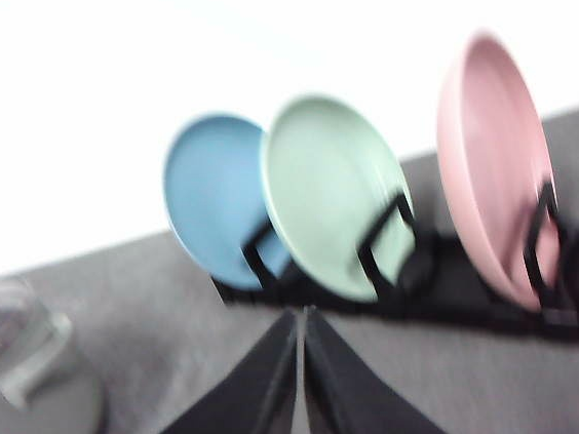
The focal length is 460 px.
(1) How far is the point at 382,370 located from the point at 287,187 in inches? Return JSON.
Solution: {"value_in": 7}
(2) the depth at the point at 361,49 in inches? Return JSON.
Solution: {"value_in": 26}
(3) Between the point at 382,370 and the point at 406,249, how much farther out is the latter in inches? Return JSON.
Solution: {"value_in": 4}
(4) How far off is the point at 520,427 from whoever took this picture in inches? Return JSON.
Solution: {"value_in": 11}
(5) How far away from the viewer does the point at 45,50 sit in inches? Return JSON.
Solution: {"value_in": 29}
